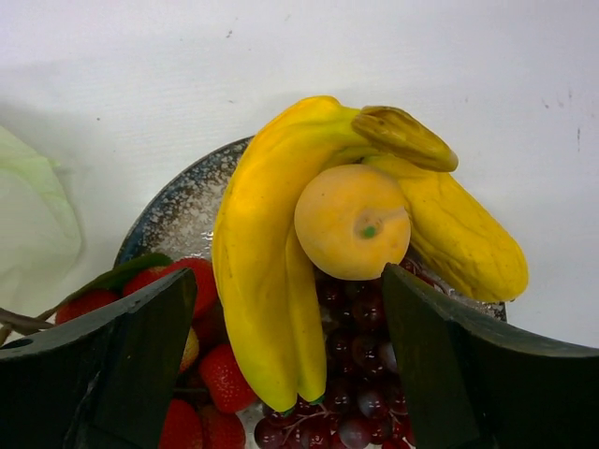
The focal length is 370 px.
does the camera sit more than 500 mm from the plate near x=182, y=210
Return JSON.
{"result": false}
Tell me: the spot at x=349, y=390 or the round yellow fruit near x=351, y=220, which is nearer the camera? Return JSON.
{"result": "round yellow fruit near x=351, y=220"}
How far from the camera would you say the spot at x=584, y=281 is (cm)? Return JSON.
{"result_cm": 26.5}
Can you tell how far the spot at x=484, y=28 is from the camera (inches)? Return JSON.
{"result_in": 10.6}
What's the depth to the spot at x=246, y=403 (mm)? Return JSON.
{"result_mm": 207}
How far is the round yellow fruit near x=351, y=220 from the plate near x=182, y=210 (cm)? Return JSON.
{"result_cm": 13.2}
